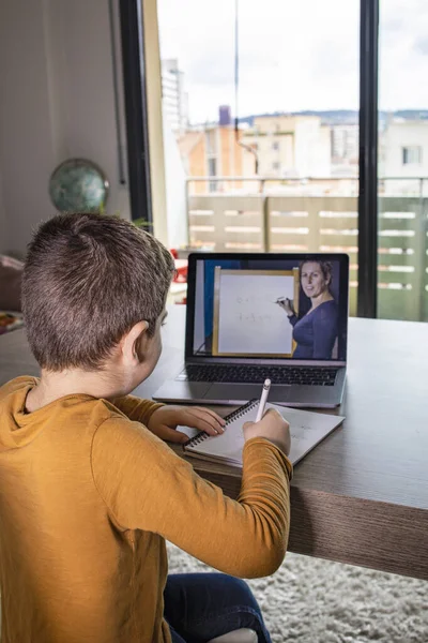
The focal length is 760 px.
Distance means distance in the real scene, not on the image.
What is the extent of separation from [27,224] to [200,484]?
4.16m

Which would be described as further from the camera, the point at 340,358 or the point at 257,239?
the point at 257,239

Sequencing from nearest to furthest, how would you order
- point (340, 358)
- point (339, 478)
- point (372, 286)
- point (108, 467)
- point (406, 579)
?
point (108, 467) < point (339, 478) < point (340, 358) < point (406, 579) < point (372, 286)

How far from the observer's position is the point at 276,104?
410 centimetres

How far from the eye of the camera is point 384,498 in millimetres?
1041

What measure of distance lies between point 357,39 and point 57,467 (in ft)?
11.2

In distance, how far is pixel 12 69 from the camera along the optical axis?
4551mm

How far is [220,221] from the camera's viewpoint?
4.48m

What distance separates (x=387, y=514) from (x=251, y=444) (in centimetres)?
21

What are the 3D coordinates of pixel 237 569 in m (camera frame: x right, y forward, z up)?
(0.03, 0.89, -0.29)

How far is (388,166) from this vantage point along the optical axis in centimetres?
386

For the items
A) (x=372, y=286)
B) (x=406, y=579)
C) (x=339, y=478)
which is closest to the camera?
(x=339, y=478)

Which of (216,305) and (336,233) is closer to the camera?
(216,305)

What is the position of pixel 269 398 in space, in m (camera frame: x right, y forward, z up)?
(0.10, 1.44, -0.14)

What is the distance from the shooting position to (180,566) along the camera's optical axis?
7.02 ft

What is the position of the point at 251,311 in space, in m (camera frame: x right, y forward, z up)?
(0.08, 1.63, 0.02)

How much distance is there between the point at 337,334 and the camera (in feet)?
5.26

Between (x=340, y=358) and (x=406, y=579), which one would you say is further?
(x=406, y=579)

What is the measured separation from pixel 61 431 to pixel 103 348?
115mm

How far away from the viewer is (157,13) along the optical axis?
4.27m

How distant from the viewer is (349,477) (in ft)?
3.65

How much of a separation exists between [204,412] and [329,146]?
298 cm

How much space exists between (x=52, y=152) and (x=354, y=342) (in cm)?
321
